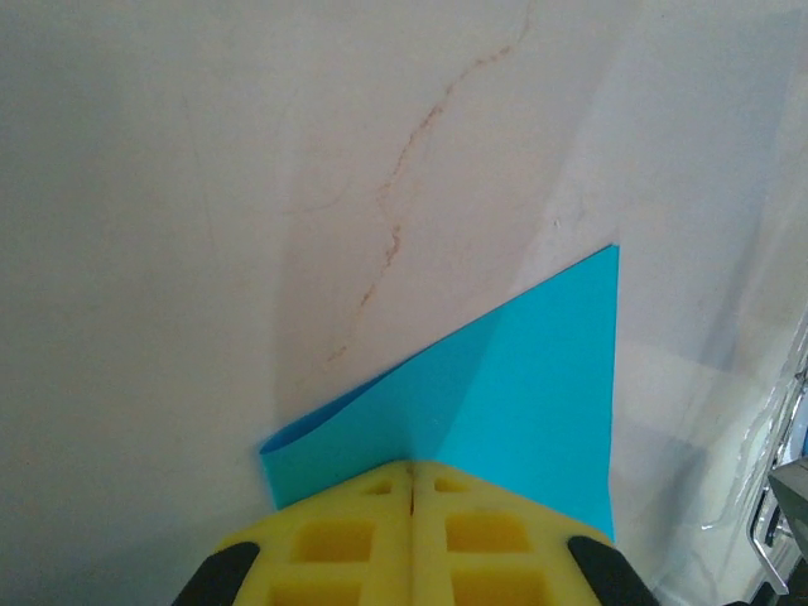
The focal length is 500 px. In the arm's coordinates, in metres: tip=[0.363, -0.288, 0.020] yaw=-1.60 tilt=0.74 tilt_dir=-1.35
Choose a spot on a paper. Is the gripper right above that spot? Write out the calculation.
Paper: pixel (506, 400)
Spot straight below the gripper: (409, 484)
Gap right in the image ≈ 0.028 m
Gap up in the image ≈ 0.008 m
Image right, in the arm's axes = (cos(yaw), sin(yaw)) = (cos(-1.60), sin(-1.60)) = (-0.029, -1.000)
Image up, in the arm's axes = (-sin(yaw), cos(yaw)) = (1.000, -0.029)
Move = gap right × image right + gap up × image up = 0.028 × (-0.029, -1.000) + 0.008 × (1.000, -0.029) = (0.007, -0.028) m
Goal = tip + move = (0.363, -0.288) + (0.007, -0.028) = (0.370, -0.316) m
Distance to move = √(0.007² + (-0.028)²) = 0.029 m
Lined up (within 0.02 m)? 0.029 ≥ 0.02, so no
